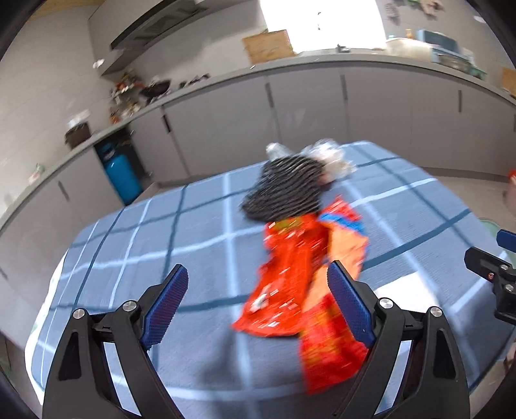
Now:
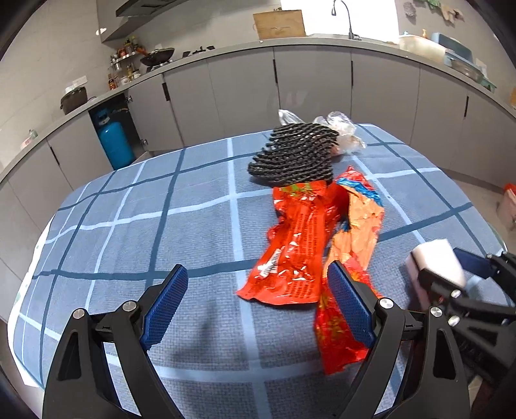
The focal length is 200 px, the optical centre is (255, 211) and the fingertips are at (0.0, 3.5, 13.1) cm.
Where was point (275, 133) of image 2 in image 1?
[266, 170]
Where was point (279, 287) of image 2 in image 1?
[269, 318]
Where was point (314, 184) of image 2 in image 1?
[303, 218]
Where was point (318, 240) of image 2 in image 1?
[304, 274]
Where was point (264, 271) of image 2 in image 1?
[256, 305]
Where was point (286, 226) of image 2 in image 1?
[276, 262]
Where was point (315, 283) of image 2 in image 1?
[301, 314]
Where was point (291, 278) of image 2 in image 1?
[280, 310]
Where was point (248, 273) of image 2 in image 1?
[242, 307]
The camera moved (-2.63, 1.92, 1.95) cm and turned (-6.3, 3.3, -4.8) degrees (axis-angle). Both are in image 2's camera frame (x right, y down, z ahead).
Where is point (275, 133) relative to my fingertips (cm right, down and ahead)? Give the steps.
Match in image 1: (266, 170)
Lens distortion: too large to triangulate
Depth by eye ≈ 28.4 cm
Right of the camera ≈ 3.0 cm
Down from the camera ≈ -11.7 cm
Offset = (right, down, depth) - fingertips = (3.0, -11.7, 28.4) - (0.0, 3.5, 13.1) = (3.0, -15.2, 15.3) cm
Between the fingers? no
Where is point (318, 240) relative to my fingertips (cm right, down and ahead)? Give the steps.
Match in image 1: (304, 274)
Lens distortion: small
Corrected for the turn = (304, 274) rotated by (6.3, -3.3, 4.8) degrees = (286, 253)
Parallax in x = 286 - 318 = -32 px
Pixels from centre = 286 - 255 = 31 px
Depth = (focal length × move right - pixels from centre × move ahead) / parallax = (200 × (-2.63) - 31 × 1.95) / (-32) = (-526 - 60.45) / (-32) = -586.45 / (-32) = 18.3 cm
Right of the camera ≈ 6.0 cm
Down from the camera ≈ 2.7 cm
Offset = (right, down, depth) - fingertips = (6.0, 2.7, 18.3) - (0.0, 3.5, 13.1) = (6.0, -0.8, 5.2) cm
Between the fingers? no
